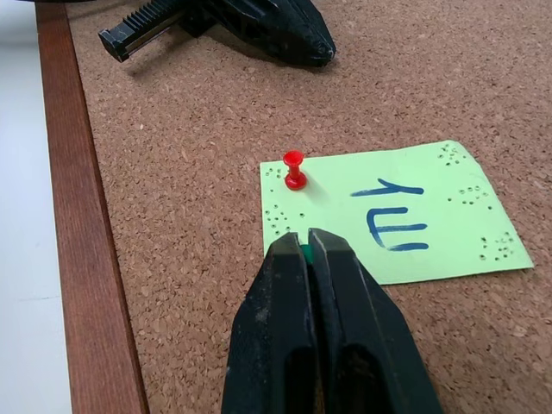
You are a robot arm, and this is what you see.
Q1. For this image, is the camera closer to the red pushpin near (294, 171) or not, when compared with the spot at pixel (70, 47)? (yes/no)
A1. Yes.

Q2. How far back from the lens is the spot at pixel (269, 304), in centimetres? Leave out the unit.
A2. 6.7

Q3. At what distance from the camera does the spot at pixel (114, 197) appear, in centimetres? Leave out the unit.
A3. 12.7

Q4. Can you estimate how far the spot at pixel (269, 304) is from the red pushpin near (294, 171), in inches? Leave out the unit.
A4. 2.3

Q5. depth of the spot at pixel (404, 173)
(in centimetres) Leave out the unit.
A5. 12.2

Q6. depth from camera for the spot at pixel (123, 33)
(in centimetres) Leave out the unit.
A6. 15.1

